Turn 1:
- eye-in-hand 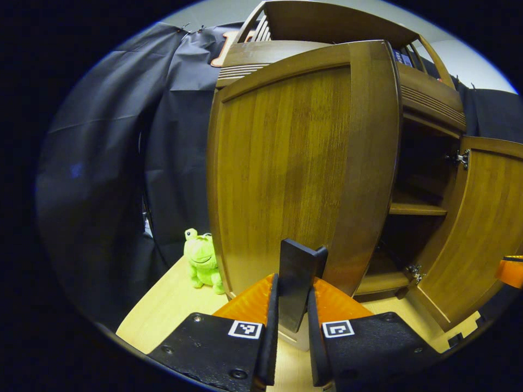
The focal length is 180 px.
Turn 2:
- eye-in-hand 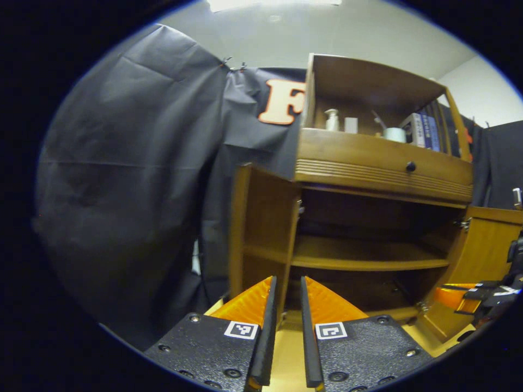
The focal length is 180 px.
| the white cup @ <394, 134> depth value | 41.6 centimeters. |
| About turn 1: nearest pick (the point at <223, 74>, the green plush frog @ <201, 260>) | The point at <223, 74>. |
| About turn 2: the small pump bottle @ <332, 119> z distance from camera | 56.8 centimeters. |
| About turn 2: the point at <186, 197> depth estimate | 55.7 centimeters. |
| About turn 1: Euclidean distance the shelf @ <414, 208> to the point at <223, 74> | 45.9 centimeters. |
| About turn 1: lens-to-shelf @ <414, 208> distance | 24.5 centimeters. |
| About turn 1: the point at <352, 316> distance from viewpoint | 6.3 centimeters. |
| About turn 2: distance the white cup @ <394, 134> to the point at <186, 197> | 74.0 centimeters. |
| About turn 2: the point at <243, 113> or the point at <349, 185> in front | The point at <349, 185>. |
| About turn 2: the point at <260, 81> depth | 79.0 centimeters. |
